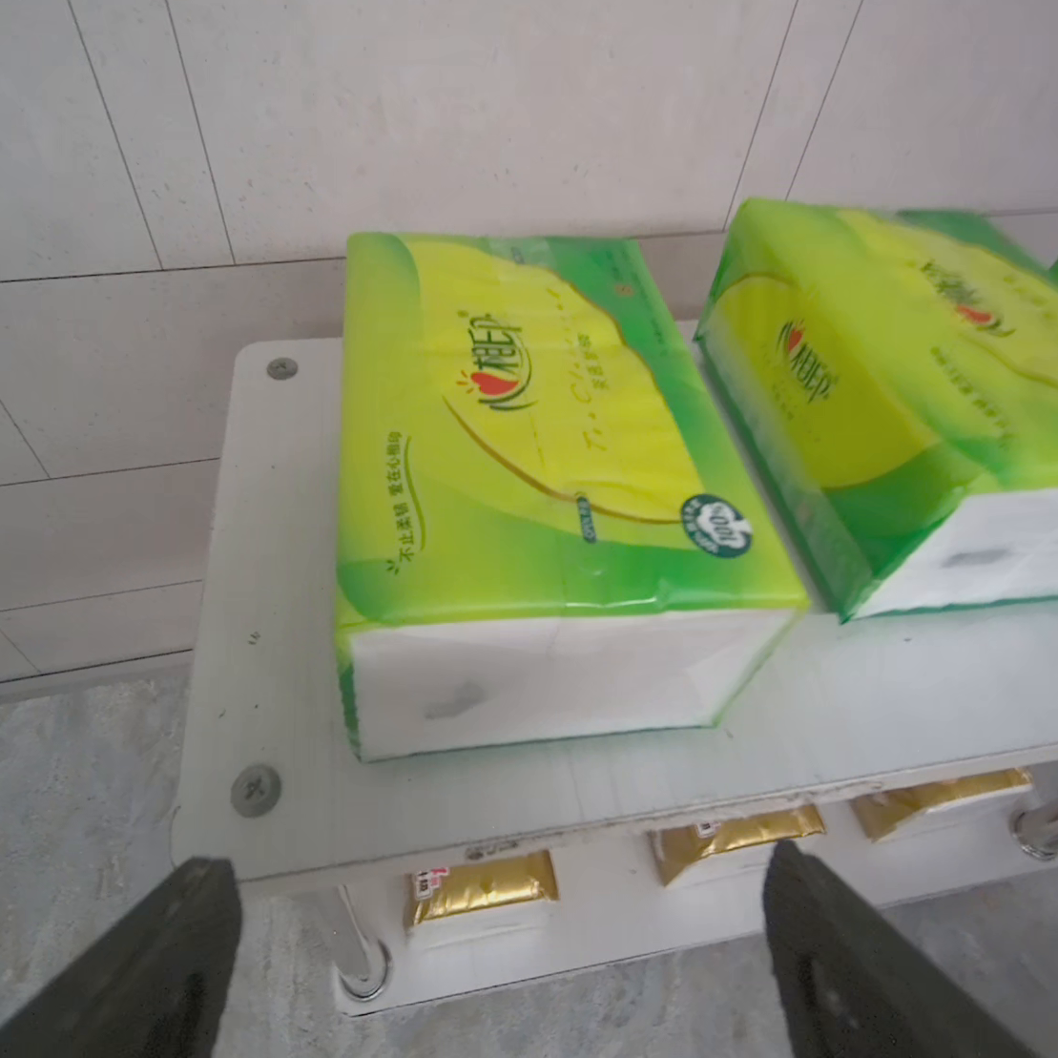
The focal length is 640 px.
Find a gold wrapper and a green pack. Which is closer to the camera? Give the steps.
Gold wrapper: pixel (488, 884), depth: about 32.9 cm
Green pack: pixel (985, 455), depth: about 15.3 cm
Comparison: 15.3 < 32.9
Answer: green pack
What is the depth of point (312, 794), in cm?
16.1
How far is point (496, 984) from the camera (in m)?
0.368
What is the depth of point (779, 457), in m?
0.218
